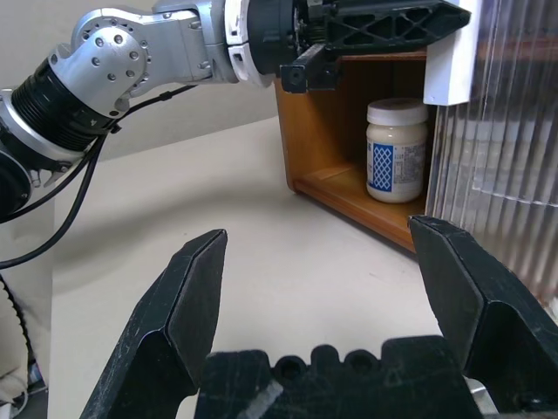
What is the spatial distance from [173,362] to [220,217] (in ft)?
0.950

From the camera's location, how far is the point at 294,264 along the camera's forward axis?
0.272 meters

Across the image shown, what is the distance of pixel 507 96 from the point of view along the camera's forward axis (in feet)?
0.582

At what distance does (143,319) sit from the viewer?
0.224 ft

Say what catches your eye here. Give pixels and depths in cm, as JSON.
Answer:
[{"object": "white bottle", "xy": [398, 149], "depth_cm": 28.4}]

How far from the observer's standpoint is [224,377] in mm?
59

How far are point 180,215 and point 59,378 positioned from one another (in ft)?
0.654

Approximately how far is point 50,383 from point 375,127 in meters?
0.290

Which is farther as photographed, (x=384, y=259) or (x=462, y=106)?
(x=384, y=259)

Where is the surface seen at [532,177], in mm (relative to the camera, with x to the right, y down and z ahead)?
(135, -17, 177)

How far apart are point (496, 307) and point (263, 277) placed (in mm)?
203

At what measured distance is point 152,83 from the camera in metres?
0.225

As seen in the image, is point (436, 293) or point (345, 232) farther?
point (345, 232)

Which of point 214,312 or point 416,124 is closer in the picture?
point 214,312

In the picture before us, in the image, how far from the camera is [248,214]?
35.9 cm

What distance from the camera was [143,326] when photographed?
0.218 feet

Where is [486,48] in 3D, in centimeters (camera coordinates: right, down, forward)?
(11.2, -8.5, 17.9)

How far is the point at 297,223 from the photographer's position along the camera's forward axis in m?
0.336
